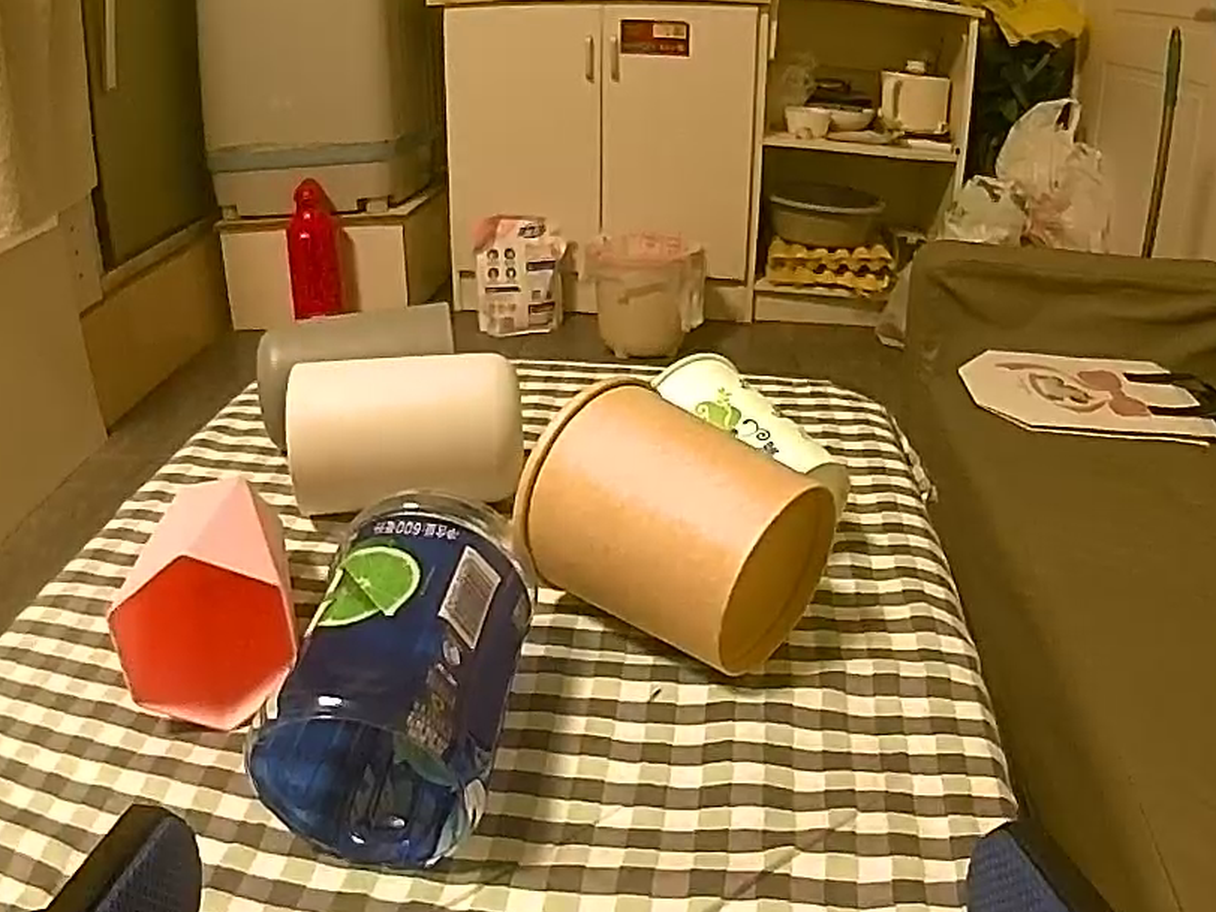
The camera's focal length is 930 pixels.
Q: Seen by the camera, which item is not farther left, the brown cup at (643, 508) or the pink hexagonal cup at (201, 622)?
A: the brown cup
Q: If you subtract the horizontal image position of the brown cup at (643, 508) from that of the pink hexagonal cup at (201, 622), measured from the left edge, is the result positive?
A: no
